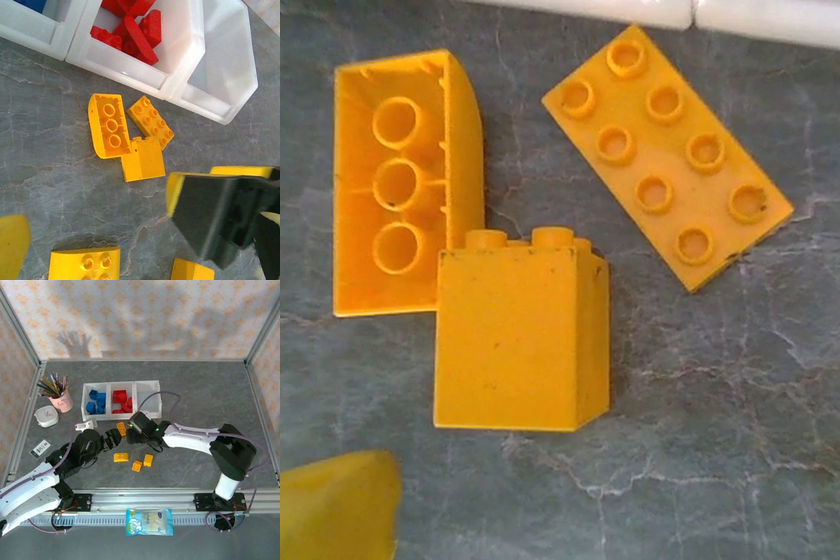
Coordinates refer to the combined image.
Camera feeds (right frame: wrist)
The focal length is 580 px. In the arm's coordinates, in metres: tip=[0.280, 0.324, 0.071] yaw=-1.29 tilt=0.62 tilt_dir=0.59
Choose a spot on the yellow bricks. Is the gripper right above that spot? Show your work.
Yellow bricks: at (516, 343)
Going straight down, the gripper lands at: (680, 431)
Gap right in the picture ≈ -0.030 m
Gap up in the picture ≈ 0.022 m
Picture right, in the arm's axes = (cos(yaw), sin(yaw)) = (cos(-1.29), sin(-1.29)) = (0.277, -0.961)
Picture up, in the arm's axes = (-sin(yaw), cos(yaw)) = (0.961, 0.277)
Move = gap right × picture right + gap up × picture up = -0.030 × (0.277, -0.961) + 0.022 × (0.961, 0.277) = (0.013, 0.035) m
Target = tip + move = (0.280, 0.324) + (0.013, 0.035) = (0.293, 0.359) m
Distance to move = √(0.013² + 0.035²) = 0.037 m
Lined up (within 0.02 m)? 0.037 ≥ 0.02, so no
